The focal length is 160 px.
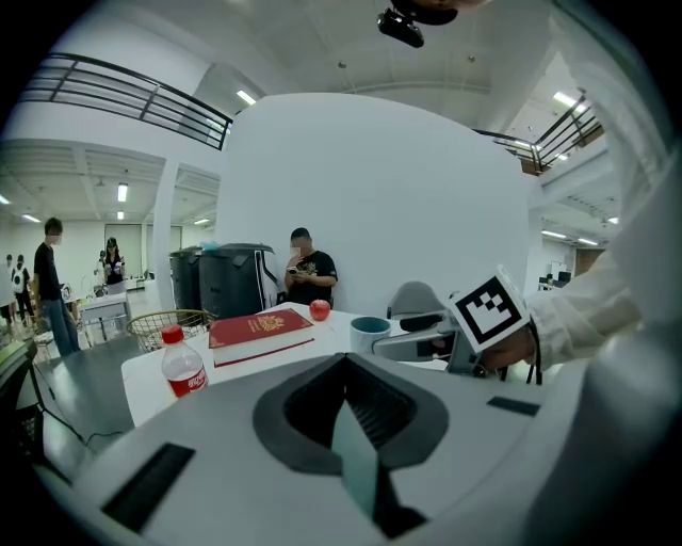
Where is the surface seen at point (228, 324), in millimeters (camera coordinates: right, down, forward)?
(-327, 149, 396)

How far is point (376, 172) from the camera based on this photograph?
1.33m

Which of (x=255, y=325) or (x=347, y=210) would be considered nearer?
(x=255, y=325)

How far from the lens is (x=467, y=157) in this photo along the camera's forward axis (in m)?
1.04

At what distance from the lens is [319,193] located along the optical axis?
1533 mm

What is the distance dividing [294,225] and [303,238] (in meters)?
0.38

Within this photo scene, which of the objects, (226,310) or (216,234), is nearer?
(226,310)

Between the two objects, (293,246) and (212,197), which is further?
(212,197)

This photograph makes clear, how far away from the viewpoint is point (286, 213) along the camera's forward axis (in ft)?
5.54

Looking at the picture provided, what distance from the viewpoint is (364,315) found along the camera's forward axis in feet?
4.92

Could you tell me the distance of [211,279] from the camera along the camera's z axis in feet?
3.58

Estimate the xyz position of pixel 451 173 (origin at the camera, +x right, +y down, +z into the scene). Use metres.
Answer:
(0.955, -0.877, 1.115)

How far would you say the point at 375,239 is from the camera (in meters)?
1.40

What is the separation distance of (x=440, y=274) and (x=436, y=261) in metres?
0.12

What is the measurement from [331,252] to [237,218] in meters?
1.56

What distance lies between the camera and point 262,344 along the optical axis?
1.187ft

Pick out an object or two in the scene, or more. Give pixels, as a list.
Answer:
- mat [356,469]
- cup [368,332]

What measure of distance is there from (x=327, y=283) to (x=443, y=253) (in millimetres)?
1024
